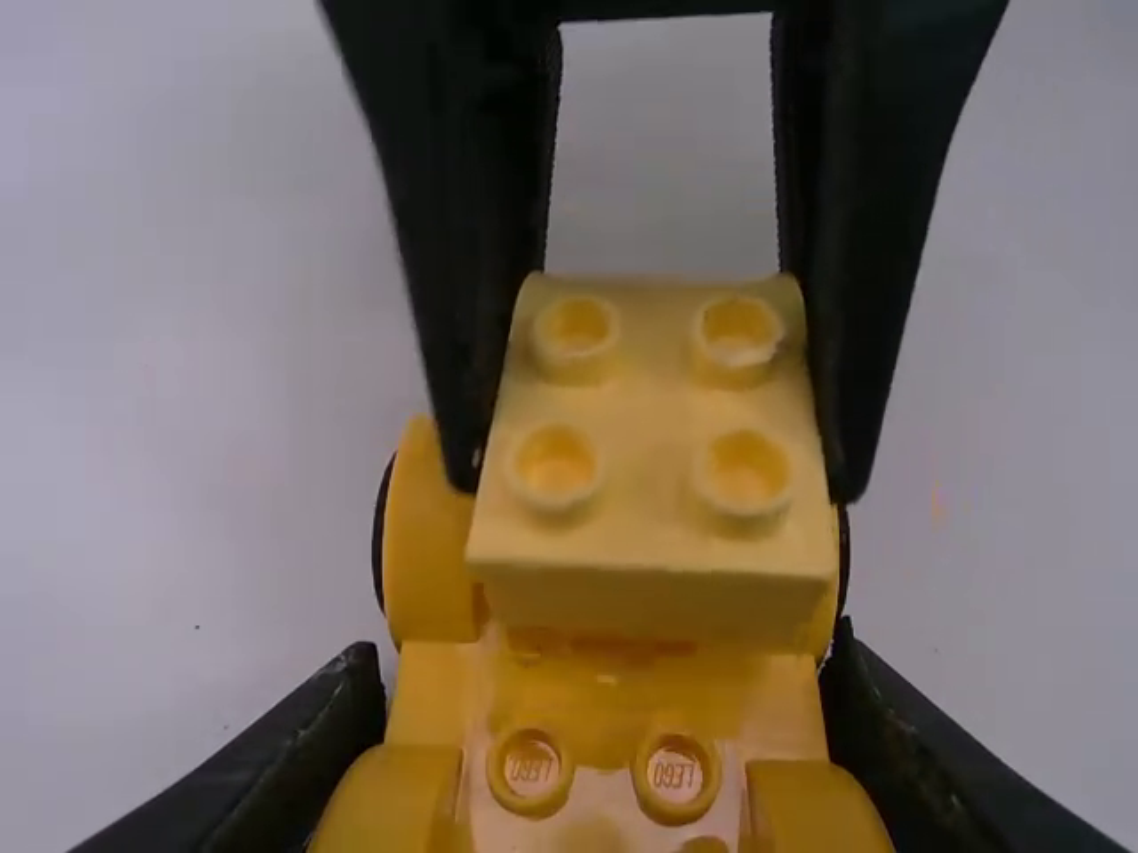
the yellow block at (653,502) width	3 cm
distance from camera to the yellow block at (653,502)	6 cm
